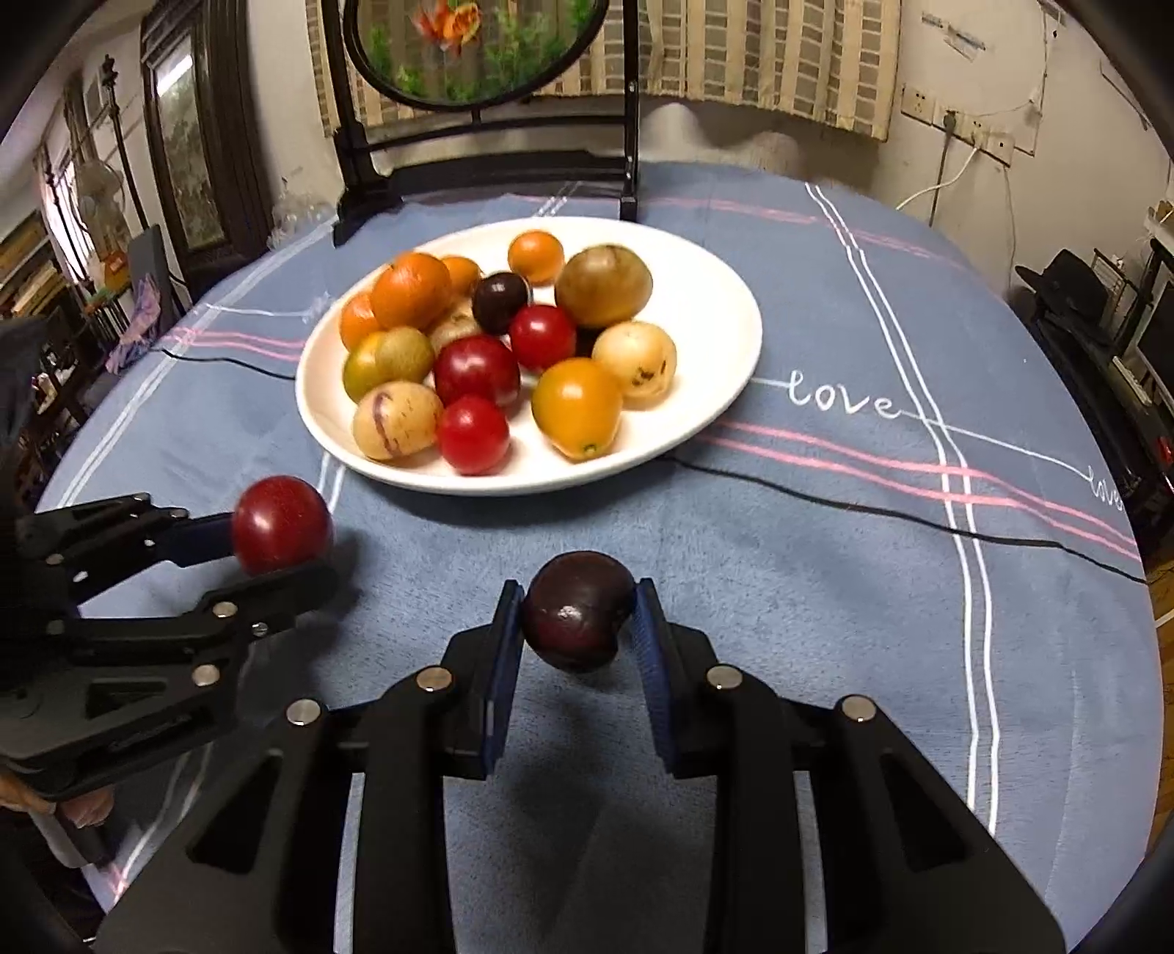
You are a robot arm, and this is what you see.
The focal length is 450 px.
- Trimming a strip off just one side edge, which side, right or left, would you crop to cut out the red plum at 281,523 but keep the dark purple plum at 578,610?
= left
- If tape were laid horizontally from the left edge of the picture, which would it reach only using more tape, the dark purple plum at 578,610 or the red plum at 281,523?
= the dark purple plum
